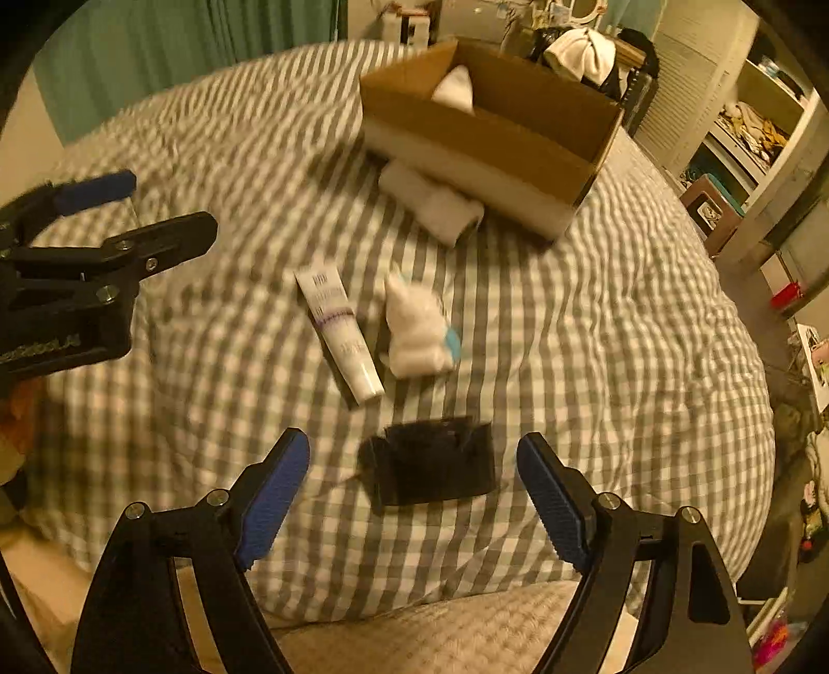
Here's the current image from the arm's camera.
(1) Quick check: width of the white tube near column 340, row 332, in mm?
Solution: Around 26 mm
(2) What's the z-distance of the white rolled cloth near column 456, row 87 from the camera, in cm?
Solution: Around 28 cm
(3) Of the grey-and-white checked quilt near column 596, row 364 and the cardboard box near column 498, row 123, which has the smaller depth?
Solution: The cardboard box
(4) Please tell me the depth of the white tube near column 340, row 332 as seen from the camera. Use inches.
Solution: Around 8 in
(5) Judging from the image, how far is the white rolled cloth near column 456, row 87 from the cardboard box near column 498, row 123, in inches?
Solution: Around 7 in
